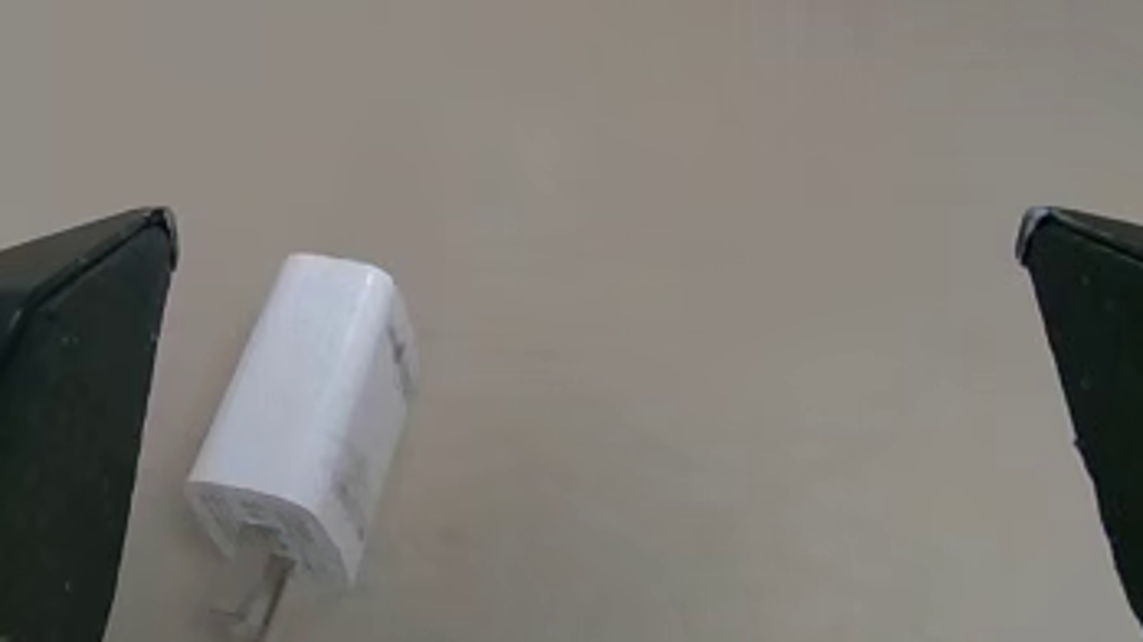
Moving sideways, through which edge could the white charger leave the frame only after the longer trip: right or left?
right
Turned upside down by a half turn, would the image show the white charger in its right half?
yes
